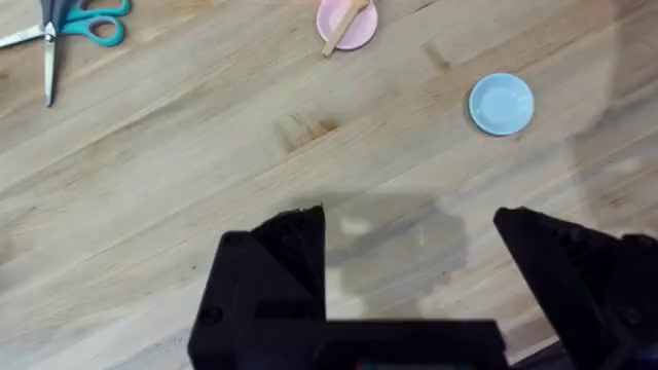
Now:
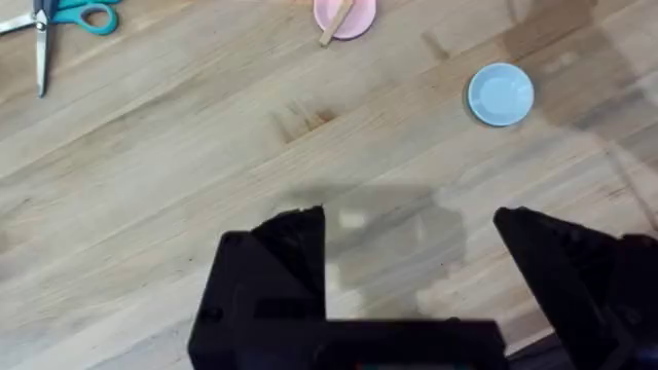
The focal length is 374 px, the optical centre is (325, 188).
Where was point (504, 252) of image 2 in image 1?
[507, 258]
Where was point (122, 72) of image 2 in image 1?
[129, 82]
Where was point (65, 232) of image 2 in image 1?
[70, 240]
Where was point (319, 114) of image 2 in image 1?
[322, 123]
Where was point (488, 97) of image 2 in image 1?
[489, 106]
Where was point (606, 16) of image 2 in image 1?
[605, 27]
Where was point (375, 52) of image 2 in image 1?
[377, 63]
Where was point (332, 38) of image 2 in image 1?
[335, 49]
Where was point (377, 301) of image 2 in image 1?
[380, 309]
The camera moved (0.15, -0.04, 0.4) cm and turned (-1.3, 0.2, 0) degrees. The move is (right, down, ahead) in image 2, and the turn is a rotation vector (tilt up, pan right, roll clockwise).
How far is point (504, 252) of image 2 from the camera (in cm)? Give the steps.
Same point in image 1: (507, 258)
Lens distortion: small
With the camera's turn undone = (507, 258) rotated by (1.3, -0.2, 0) degrees = (505, 249)
Disparity in y = 249 - 252 = -3 px, too small to triangulate
Depth by eye: about 46.1 cm
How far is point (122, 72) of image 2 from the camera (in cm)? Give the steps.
Same point in image 1: (129, 82)
Lens distortion: small
With the camera's turn undone = (129, 82) rotated by (1.3, -0.2, 0) degrees = (126, 73)
Disparity in x = 126 - 122 = 4 px, too small to triangulate
Depth by eye: about 49.8 cm
